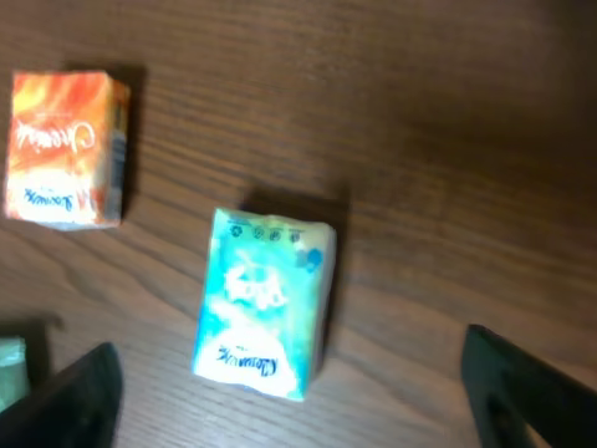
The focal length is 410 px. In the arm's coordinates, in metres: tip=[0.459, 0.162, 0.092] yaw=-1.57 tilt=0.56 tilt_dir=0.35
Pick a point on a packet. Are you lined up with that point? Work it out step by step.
Packet: at (271, 250)
Where the gripper would land: (315, 324)
Gap right in the picture ≈ -0.017 m
Gap up in the picture ≈ 0.029 m
Picture right, in the arm's axes = (cos(yaw), sin(yaw)) = (cos(-1.57), sin(-1.57)) = (0.001, -1.000)
Picture up, in the arm's axes = (-sin(yaw), cos(yaw)) = (1.000, 0.001)
Move = gap right · picture right + gap up · picture up = -0.017 · (0.001, -1.000) + 0.029 · (1.000, 0.001) = (0.029, 0.017) m
New position = tip + move = (0.459, 0.162) + (0.029, 0.017) = (0.488, 0.179) m
Length of the move = √(0.029² + 0.017²) = 0.034 m
Lined up (within 0.02 m)? 0.034 ≥ 0.02, so no
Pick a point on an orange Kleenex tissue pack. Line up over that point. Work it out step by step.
Orange Kleenex tissue pack: at (66, 149)
Where the gripper would land: (315, 324)
Gap right in the picture ≈ -0.118 m
Gap up in the picture ≈ 0.076 m
Picture right, in the arm's axes = (cos(yaw), sin(yaw)) = (cos(-1.57), sin(-1.57)) = (0.001, -1.000)
Picture up, in the arm's axes = (-sin(yaw), cos(yaw)) = (1.000, 0.001)
Move = gap right · picture right + gap up · picture up = -0.118 · (0.001, -1.000) + 0.076 · (1.000, 0.001) = (0.076, 0.118) m
New position = tip + move = (0.459, 0.162) + (0.076, 0.118) = (0.535, 0.280) m
Length of the move = √(0.076² + 0.118²) = 0.140 m
Lined up already (within 0.02 m)? 0.140 ≥ 0.02, so no
